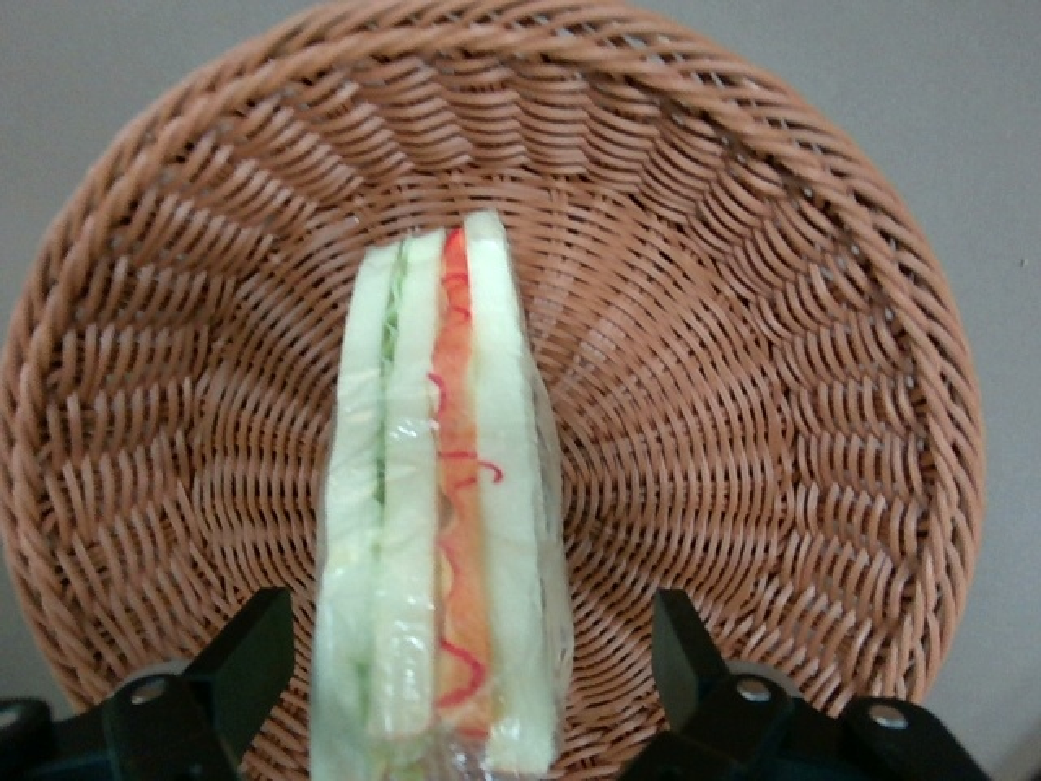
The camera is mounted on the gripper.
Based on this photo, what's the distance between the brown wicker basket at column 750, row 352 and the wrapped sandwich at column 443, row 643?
14.9 cm
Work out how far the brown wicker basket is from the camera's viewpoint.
21.9 cm
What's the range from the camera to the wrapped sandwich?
12.4 cm
